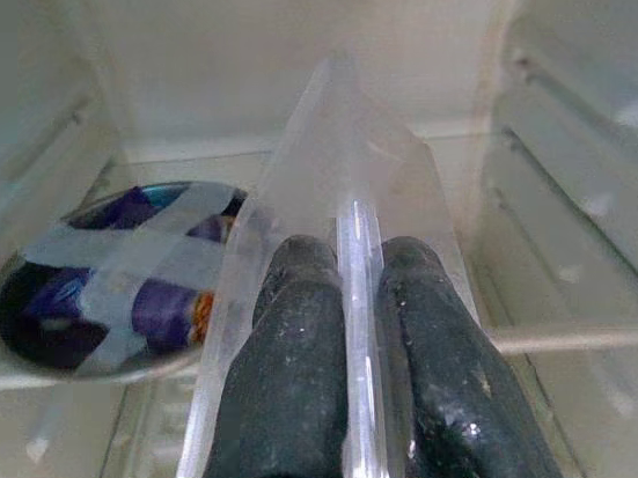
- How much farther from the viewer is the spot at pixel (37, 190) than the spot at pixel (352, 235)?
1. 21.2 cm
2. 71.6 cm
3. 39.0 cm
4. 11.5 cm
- 1.
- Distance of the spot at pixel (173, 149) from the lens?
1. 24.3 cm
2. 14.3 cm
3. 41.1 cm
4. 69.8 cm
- 3.
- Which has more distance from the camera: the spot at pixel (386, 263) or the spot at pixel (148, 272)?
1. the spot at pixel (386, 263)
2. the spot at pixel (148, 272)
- 2.
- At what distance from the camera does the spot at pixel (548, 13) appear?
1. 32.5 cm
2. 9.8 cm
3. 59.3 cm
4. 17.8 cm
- 1.
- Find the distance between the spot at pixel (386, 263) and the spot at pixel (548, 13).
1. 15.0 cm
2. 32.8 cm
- 2.
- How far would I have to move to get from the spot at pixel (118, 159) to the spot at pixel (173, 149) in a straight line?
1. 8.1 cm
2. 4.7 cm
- 2.
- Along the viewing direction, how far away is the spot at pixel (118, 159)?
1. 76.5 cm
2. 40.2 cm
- 2.
